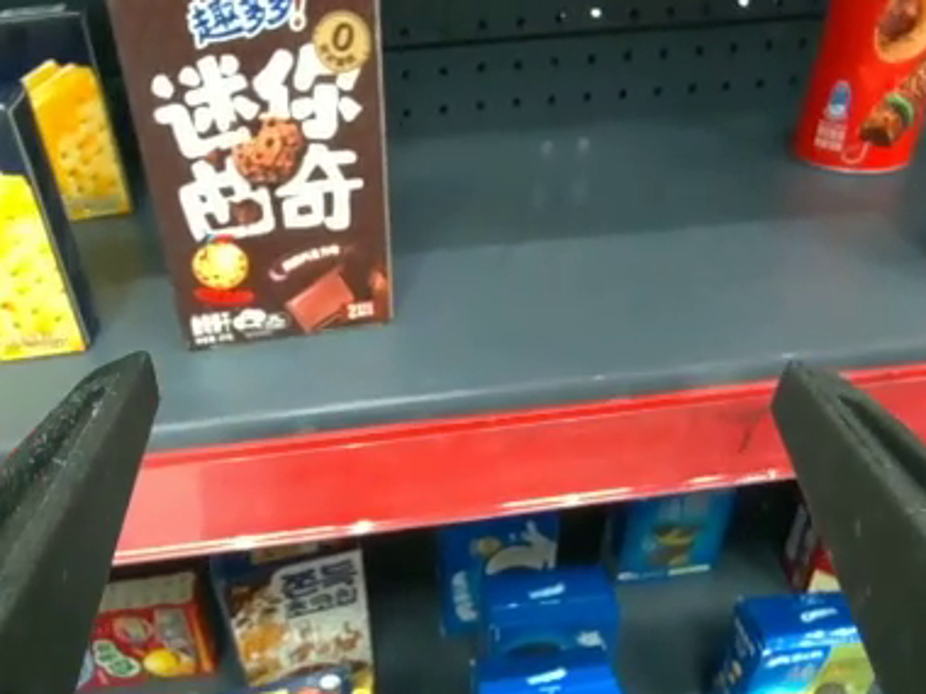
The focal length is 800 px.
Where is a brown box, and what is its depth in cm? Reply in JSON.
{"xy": [247, 52], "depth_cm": 26.2}
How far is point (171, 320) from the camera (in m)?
0.341
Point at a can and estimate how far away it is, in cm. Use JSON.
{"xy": [893, 20], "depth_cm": 38.5}
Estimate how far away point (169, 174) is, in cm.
27.9
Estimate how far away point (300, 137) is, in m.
0.282
